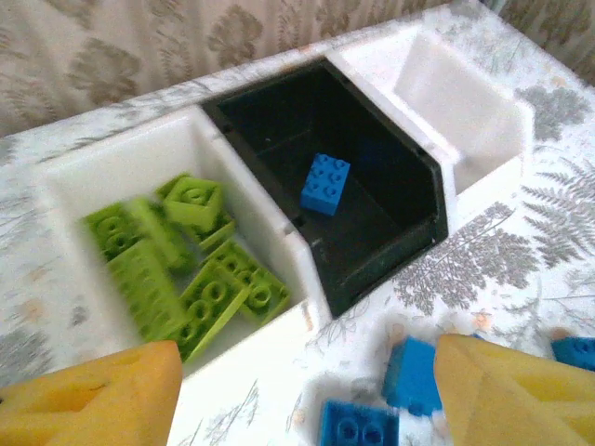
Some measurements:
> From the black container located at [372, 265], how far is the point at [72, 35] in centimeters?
Around 31.8 cm
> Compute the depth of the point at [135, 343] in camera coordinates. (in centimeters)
Around 20.6 cm
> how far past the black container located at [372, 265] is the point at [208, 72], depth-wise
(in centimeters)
Around 15.8 cm
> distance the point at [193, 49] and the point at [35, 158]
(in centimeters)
Around 18.8 cm
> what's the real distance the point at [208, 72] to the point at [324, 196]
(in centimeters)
Around 22.5 cm
